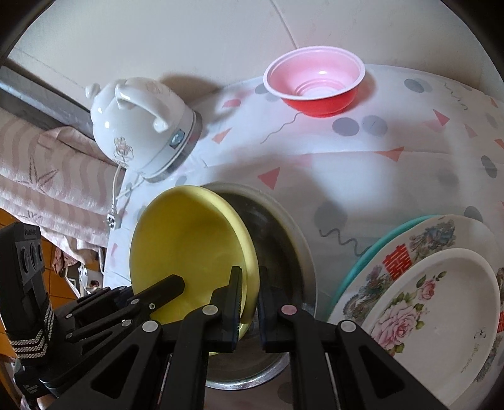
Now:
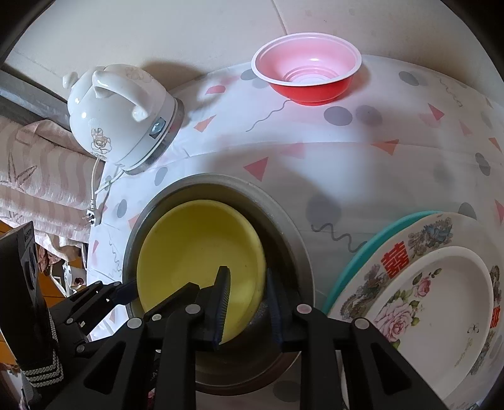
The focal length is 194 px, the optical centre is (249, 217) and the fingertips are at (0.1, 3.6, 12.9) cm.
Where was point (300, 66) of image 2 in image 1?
[310, 79]
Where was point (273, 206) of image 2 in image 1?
[282, 213]
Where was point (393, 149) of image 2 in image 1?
[398, 156]
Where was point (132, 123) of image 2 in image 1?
[153, 133]
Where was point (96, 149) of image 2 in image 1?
[119, 157]
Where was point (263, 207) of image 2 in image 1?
[272, 214]
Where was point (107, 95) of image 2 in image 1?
[129, 107]
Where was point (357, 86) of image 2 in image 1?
[364, 96]
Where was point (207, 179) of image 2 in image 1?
[222, 187]
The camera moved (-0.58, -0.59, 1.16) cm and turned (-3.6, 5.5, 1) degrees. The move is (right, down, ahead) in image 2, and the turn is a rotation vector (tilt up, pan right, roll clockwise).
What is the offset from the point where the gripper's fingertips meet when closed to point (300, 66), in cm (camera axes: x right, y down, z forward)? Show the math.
Same point in image 1: (310, 79)
Lens distortion: too large to triangulate
Depth ≈ 16.4 cm
Right of the camera ≈ 5.9 cm
Down from the camera ≈ -17.3 cm
From the fingertips = (right, down, depth) − fingertips = (5.9, -17.3, 16.4) − (0.1, 3.6, 12.9) = (5.8, -20.9, 3.5) cm
Between the fingers? no
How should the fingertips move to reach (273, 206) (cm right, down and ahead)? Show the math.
Same point in image 1: (282, 213)
Lens distortion: small
Without the rotation = (282, 213) rotated by (3.6, -5.5, -1) degrees = (263, 200)
Shift in x = 263 − 273 = -10 px
Pixels from centre = 263 − 249 = 14 px
Depth = (focal length × move right − pixels from centre × move ahead) / shift = (194 × (-0.58) − 14 × 1.16) / (-10) = (-112.52 − 16.24) / (-10) = -128.76 / (-10) = 12.9 cm
Right of the camera = (x − centre x) × depth / focal length = (273 − 249) × 12.9 / 194 = 1.6 cm
Down from the camera = (y − centre y) × depth / focal length = (206 − 217) × 12.9 / 194 = -0.7 cm
From the fingertips = (right, down, depth) − fingertips = (1.6, -0.7, 12.9) − (0.1, 3.6, 12.9) = (1.5, -4.3, 0.0) cm
Between the fingers? no
